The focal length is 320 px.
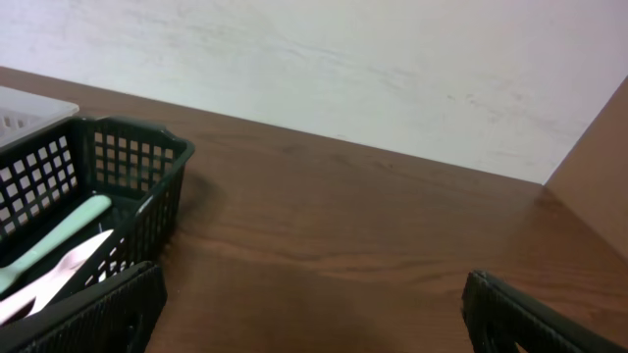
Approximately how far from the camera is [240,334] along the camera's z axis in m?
0.25

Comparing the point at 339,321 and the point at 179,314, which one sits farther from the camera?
the point at 339,321

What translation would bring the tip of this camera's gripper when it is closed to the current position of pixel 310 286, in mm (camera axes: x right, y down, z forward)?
(0, 74, 215)

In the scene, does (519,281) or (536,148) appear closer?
(519,281)

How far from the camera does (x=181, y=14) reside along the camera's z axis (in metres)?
0.51

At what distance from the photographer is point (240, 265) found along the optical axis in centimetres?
31.3

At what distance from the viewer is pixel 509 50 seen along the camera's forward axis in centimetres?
54.2

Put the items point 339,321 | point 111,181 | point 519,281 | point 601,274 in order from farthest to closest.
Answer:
1. point 601,274
2. point 519,281
3. point 111,181
4. point 339,321

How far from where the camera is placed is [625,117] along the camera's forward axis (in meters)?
0.55

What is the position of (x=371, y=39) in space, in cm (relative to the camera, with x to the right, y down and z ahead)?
(10.1, -22.7, 53.2)

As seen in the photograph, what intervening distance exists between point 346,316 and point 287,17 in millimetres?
449

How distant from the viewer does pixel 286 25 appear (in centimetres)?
51.8

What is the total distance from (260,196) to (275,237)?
7.7 cm

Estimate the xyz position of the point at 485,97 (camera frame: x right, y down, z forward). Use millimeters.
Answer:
(321, -143, 583)

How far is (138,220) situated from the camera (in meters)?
0.23

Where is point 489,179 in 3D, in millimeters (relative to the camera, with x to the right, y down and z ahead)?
(354, 10, 630)

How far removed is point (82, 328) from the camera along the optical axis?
64 millimetres

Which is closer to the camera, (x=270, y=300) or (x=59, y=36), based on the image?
(x=270, y=300)

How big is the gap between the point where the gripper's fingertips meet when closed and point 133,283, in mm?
48

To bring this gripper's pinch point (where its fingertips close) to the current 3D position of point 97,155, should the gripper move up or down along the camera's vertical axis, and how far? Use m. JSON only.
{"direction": "up", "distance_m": 0.055}

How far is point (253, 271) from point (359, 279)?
0.11 metres

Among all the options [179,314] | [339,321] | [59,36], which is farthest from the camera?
[59,36]

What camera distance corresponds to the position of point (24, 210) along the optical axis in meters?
0.27

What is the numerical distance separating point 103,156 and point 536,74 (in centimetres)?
67.7

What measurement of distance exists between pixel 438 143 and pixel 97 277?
59.5 cm

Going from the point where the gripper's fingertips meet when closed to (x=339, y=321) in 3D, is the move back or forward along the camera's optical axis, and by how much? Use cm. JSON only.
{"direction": "forward", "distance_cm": 19.0}

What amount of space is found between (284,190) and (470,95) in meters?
0.40
